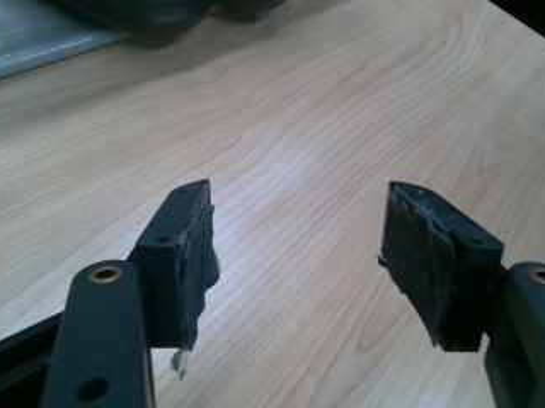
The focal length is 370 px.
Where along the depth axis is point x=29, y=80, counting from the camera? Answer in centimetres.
Its depth is about 20.4 cm.
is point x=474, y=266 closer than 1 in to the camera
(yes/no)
no
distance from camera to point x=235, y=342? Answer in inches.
That's 6.3 in.
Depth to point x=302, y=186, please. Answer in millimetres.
About 223 mm from the camera.
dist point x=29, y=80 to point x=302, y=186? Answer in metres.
It comes to 0.168 m.
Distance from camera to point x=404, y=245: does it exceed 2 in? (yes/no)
yes
